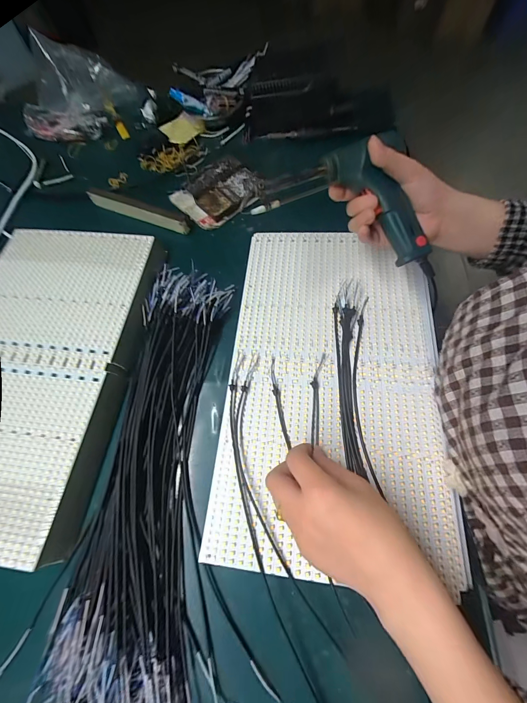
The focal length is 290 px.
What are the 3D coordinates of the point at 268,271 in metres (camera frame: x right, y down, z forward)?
(0.007, -0.117, 0.416)

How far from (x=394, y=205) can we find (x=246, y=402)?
27.6 centimetres

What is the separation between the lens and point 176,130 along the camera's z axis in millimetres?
569

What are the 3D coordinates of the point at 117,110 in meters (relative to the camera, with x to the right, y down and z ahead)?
(-0.311, -0.511, 0.608)

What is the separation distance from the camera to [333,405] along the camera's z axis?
0.328 m

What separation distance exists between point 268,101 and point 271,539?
2.208ft

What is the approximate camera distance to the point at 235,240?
465mm

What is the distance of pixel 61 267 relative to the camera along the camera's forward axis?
418mm

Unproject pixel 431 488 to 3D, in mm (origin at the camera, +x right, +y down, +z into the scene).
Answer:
(168, 136, 286)

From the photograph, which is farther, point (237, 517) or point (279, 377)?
point (279, 377)

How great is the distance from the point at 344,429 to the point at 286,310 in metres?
0.168

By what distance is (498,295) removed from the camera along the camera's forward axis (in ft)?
0.751

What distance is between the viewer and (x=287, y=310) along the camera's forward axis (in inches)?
15.15

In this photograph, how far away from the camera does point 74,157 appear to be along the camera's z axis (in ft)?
1.853

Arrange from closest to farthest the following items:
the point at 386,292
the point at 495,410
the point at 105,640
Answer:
1. the point at 495,410
2. the point at 105,640
3. the point at 386,292

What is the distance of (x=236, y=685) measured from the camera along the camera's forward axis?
0.834ft

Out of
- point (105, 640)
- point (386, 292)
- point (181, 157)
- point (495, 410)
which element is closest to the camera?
point (495, 410)

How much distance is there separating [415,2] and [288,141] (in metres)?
1.996

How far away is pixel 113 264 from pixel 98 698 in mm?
464

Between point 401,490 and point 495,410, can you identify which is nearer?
point 495,410

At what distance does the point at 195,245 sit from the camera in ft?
1.566

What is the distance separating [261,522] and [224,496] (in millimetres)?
46

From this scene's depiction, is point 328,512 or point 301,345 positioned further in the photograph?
point 301,345
